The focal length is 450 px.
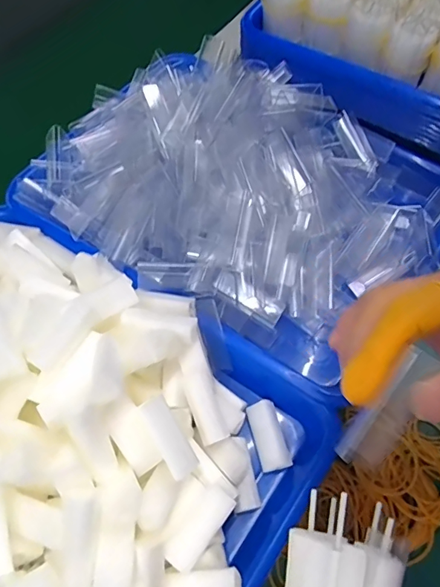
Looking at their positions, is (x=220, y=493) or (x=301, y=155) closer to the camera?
(x=220, y=493)

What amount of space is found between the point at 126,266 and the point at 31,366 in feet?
0.35

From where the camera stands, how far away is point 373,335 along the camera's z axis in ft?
0.61

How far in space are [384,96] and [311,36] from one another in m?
0.09

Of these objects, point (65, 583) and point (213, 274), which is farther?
point (213, 274)

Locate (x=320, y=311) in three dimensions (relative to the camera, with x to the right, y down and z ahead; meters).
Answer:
(0.076, 0.014, 0.335)

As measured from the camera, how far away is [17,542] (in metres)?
0.23

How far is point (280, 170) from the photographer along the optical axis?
0.36 metres

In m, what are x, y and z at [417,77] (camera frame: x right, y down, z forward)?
(0.182, -0.198, 0.419)

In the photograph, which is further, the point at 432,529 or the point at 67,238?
the point at 67,238

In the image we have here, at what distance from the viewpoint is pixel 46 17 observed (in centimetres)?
175.4

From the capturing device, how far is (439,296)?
18.3cm

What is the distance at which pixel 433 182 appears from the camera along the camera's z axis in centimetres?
39.4

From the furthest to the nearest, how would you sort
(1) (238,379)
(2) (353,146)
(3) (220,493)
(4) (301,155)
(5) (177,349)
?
1. (2) (353,146)
2. (4) (301,155)
3. (1) (238,379)
4. (5) (177,349)
5. (3) (220,493)

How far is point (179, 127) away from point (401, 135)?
209mm

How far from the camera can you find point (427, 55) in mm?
396

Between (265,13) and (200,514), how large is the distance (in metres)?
0.43

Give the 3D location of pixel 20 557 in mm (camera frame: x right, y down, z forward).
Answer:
(-103, 136, 231)

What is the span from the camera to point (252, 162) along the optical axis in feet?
1.19

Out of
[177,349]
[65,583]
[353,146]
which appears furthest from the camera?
[353,146]

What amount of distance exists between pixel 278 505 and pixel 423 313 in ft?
0.56

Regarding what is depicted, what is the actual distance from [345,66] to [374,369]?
33.5 centimetres

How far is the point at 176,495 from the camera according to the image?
0.816 ft
